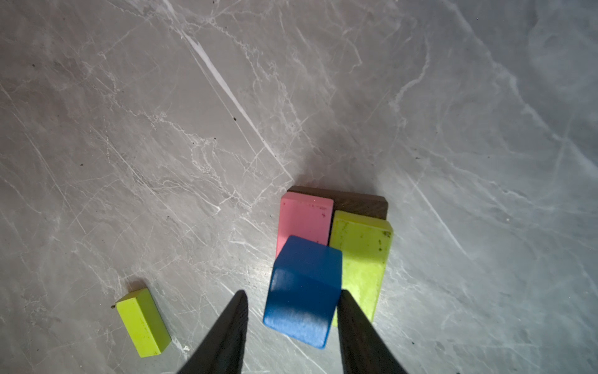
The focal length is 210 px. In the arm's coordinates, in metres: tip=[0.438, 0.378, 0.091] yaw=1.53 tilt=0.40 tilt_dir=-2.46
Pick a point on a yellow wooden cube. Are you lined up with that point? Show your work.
Yellow wooden cube: at (135, 307)
Going straight down, the gripper lands at: (290, 301)
Error right in the picture: about -0.172 m
Error up in the picture: about -0.082 m
Picture right, in the arm's axes = (cos(yaw), sin(yaw)) = (cos(1.53), sin(1.53)) = (0.041, 0.999)
Picture up, in the arm's axes = (-sin(yaw), cos(yaw)) = (-0.999, 0.041)
Move = error right * picture right + error up * picture up = -0.172 * (0.041, 0.999) + (-0.082) * (-0.999, 0.041) = (0.075, -0.175) m
Goal = tip + move = (0.438, 0.378) + (0.075, -0.175) = (0.513, 0.203) m
Length of the move = sqrt(0.075^2 + (-0.175)^2) = 0.190 m
Lined up (within 0.02 m)? 0.190 >= 0.02, so no
